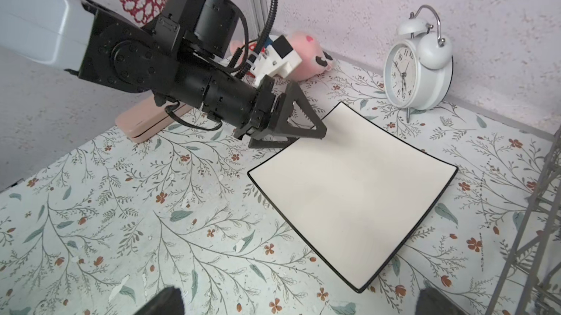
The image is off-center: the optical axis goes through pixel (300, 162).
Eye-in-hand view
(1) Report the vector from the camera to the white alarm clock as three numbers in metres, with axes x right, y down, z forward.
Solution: (0.172, -0.134, 0.357)
